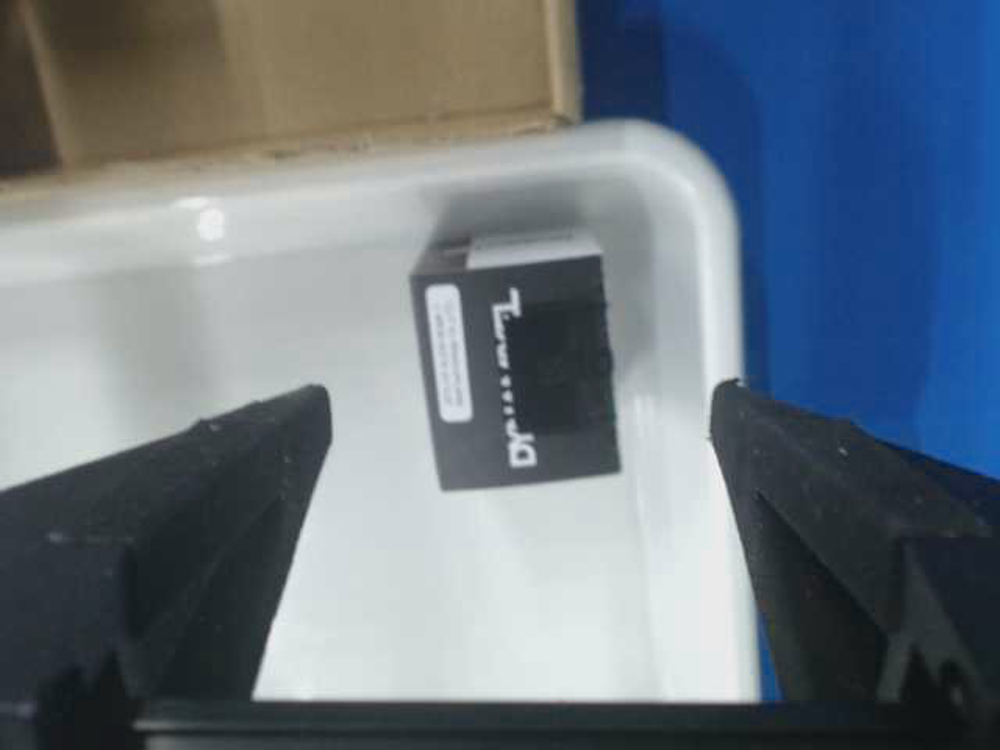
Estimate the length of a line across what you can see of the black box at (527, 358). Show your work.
True size ≈ 4.6 cm
Endpoints: (423, 370), (610, 349)
Size in pixels = sqrt((610 - 423)^2 + (370 - 349)^2) = 188 px
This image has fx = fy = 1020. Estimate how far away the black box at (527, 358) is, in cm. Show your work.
Distance = focal length * true size / size in pixels = 1020 * 4.6 / 188 = 25.0 cm
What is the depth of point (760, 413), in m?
0.133
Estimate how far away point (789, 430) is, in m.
0.125
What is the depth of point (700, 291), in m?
0.263
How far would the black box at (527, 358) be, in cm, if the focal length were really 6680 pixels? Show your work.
Distance = focal length * true size / size in pixels = 6680 * 4.6 / 188 = 163.4 cm
